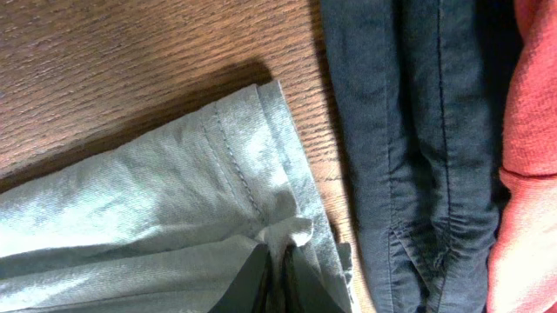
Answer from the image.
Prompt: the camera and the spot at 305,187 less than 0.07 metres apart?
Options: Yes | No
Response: No

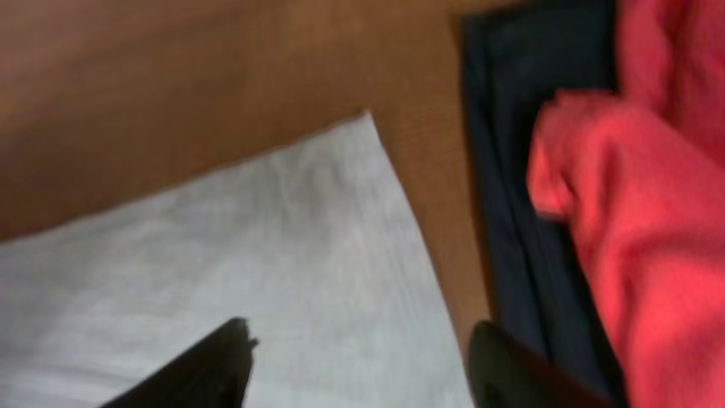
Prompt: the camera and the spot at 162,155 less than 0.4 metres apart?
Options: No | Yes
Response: Yes

